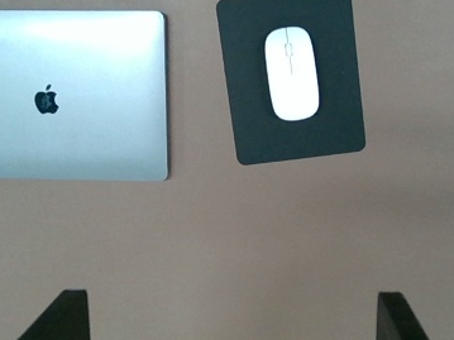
[request] fingertips to the mouse, forward component along the approach axis only?
[reply] 429mm
[request] What two moves in the plane perpendicular to the gripper's axis would put the TCP in line with the mouse?
[reply] 40mm right, then 128mm up
